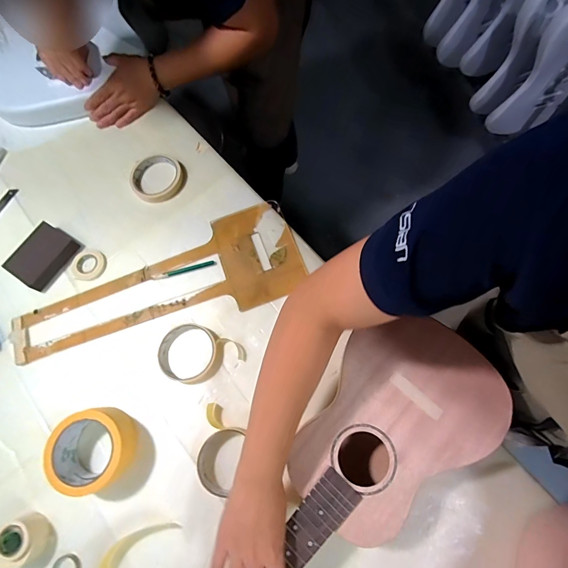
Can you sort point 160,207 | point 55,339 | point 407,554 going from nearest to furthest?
point 407,554, point 55,339, point 160,207

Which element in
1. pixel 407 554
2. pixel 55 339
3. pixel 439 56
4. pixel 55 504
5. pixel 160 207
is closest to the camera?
pixel 407 554

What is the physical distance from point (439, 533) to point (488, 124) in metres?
1.242

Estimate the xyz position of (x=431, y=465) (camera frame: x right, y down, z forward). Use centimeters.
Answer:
(16.8, 20.7, 37.7)

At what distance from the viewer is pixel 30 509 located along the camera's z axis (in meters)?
0.460

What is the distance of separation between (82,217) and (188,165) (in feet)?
0.678

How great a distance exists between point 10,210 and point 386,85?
4.428 ft

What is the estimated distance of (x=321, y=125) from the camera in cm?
139.5

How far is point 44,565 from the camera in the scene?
1.455ft

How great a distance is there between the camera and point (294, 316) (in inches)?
12.93

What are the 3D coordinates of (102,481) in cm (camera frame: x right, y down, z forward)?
(-22.0, 24.2, 42.0)

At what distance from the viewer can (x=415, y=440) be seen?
387 mm

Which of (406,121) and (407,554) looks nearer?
(407,554)

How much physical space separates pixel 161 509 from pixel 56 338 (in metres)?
0.299

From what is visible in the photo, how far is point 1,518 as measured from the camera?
456mm

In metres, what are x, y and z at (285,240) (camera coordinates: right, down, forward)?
(0.003, -0.071, 0.563)

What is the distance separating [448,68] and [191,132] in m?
1.131

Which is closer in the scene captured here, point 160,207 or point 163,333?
point 163,333

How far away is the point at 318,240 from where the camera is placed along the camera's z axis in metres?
1.333

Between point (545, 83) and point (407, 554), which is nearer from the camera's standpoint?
point (407, 554)

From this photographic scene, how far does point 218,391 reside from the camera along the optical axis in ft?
1.619

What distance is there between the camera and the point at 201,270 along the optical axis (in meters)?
0.555

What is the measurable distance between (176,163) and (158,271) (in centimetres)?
20.8
